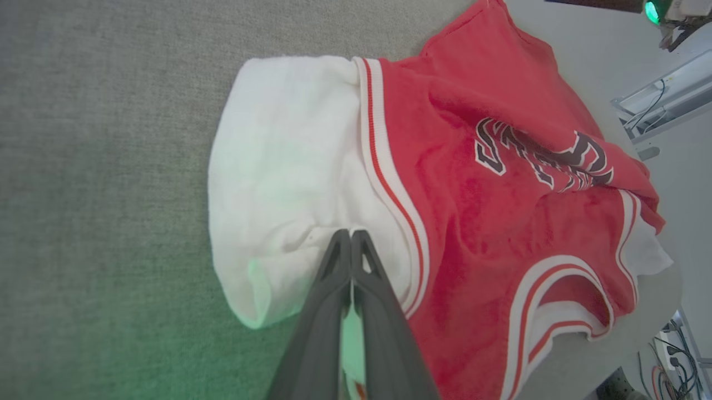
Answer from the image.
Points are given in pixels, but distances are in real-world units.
From the point at (340, 30) to the point at (113, 119) it is 12.2 cm.
For the point at (502, 378) versus the point at (471, 54), the deeper object is the point at (471, 54).
From where the picture was taken, the point at (185, 81) is about 11.4 cm away.
Seen from the camera, the point at (88, 120) lies at a depth of 9.6 cm.
The estimated depth of the point at (340, 30) from the camera is 15.8 cm.
The depth of the point at (113, 119) is 9.9 cm.
The camera depth at the point at (258, 114) is 11.5 cm.
Measured point to point, the point at (502, 378) and the point at (185, 81) are 20.3 cm apart.
